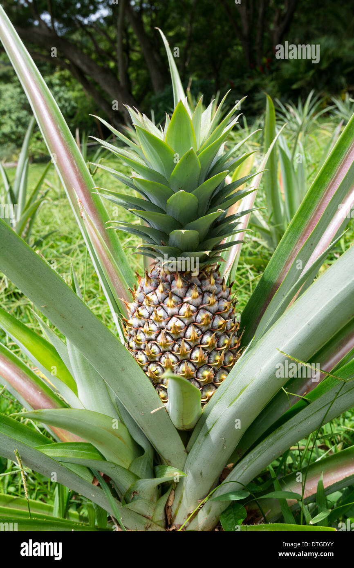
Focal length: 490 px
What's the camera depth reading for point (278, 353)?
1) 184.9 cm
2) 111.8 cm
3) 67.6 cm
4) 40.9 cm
4
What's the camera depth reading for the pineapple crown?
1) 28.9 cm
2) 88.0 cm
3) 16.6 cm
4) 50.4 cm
4
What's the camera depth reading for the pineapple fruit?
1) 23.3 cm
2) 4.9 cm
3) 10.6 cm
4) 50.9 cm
4
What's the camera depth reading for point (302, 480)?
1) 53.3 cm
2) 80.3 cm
1
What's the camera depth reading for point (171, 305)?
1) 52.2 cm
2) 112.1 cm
1
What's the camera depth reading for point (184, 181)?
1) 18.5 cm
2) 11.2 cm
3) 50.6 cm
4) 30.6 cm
3
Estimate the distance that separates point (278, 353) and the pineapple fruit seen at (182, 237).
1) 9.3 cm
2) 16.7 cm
2
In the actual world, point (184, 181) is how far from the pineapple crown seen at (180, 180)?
0.4 cm.
